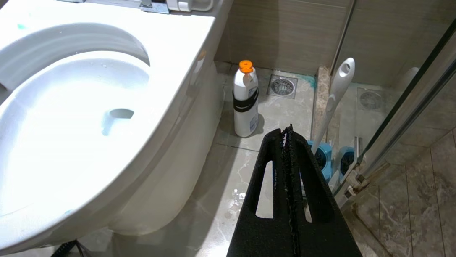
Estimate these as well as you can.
Is the cleaner seen at <245, 100>'s width bigger than 4.9 centimetres? True or false?
true
Compute the depth of the cleaner seen at <245, 100> in camera coordinates. I need it in centimeters. Spell it out.
seventy-one centimetres
